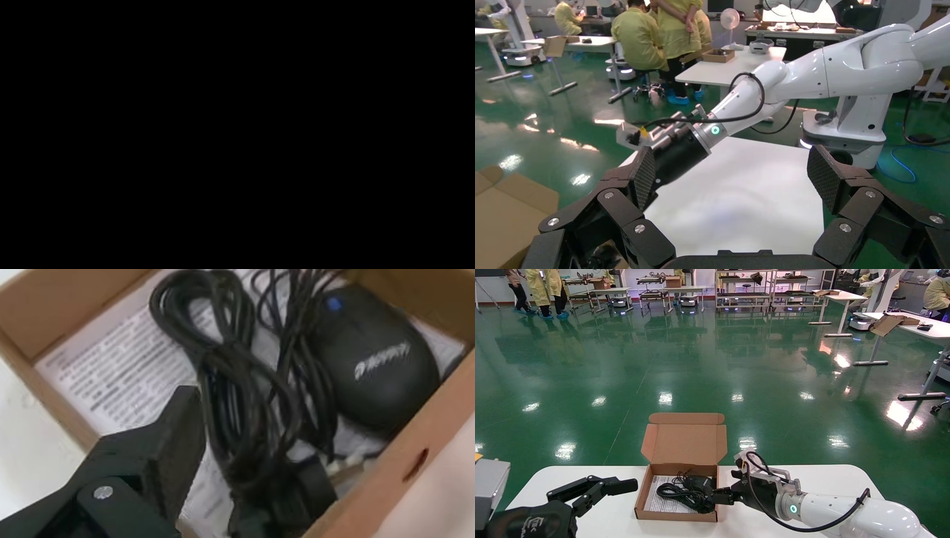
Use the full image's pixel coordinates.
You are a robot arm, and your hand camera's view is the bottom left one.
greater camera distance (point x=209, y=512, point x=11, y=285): Point x=11, y=285.
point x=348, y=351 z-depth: 0.24 metres.
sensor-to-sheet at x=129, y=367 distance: 0.32 metres.
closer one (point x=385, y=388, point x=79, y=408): Point x=385, y=388.
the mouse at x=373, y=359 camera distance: 0.23 metres.
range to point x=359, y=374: 0.23 metres.
